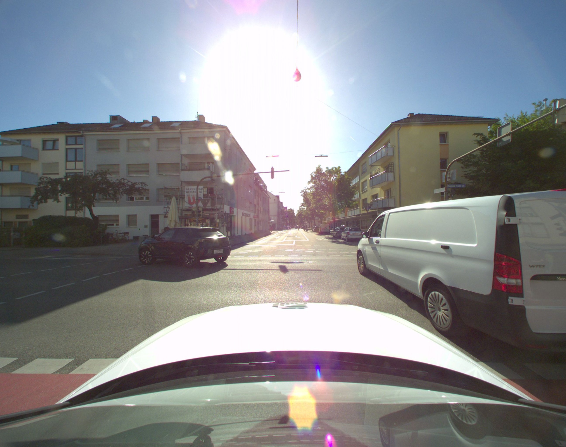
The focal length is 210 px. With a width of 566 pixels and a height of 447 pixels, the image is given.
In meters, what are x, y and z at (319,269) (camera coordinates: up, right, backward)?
(-1.58, 1.12, -7.18)

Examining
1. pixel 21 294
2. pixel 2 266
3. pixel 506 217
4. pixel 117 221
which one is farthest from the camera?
pixel 117 221

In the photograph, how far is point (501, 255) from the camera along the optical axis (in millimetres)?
2071

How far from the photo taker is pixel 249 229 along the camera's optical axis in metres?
34.9

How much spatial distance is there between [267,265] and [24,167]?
113ft

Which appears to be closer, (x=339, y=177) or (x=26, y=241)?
(x=26, y=241)

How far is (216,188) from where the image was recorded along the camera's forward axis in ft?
75.5

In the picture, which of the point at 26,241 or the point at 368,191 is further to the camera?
the point at 368,191

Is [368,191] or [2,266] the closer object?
[2,266]

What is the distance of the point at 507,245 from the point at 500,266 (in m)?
0.21

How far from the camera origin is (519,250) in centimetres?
193

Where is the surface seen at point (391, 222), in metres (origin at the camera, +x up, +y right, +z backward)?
(0.00, 2.26, -4.59)

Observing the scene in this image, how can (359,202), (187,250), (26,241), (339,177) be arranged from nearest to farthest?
(187,250) < (26,241) < (339,177) < (359,202)

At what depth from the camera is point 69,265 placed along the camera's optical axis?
8.81 metres

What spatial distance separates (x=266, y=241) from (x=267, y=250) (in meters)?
9.29

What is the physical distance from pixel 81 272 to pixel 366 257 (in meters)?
9.26

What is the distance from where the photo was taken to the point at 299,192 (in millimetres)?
64027

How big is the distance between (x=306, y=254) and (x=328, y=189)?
63.2 ft

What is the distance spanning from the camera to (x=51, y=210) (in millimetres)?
23908

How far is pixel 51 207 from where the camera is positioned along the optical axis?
23.9 m

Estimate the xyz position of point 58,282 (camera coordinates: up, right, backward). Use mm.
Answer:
(-1681, -6404, -5934)

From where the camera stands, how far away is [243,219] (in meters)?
31.3

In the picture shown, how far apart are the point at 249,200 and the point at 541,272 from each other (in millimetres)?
35159
